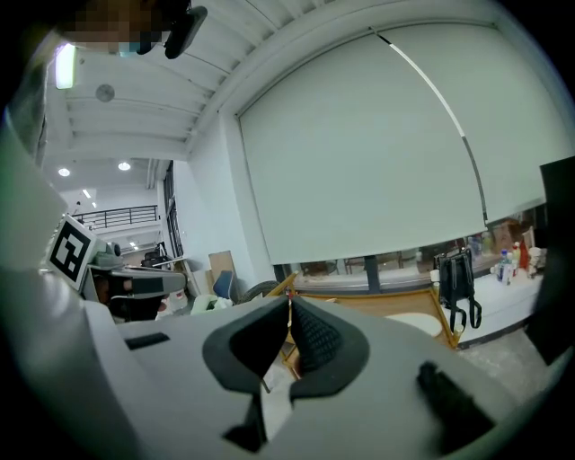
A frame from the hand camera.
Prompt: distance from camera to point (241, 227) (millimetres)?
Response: 1210 millimetres, roughly.

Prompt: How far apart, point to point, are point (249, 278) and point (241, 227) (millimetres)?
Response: Just about 508 millimetres.

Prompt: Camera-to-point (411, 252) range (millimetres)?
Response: 939 millimetres from the camera.

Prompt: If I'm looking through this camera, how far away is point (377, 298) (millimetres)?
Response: Around 510 millimetres.

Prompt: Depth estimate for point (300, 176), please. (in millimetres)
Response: I'd estimate 1042 millimetres.

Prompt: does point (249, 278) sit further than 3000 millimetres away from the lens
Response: no

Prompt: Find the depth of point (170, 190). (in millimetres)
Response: 3893 millimetres.

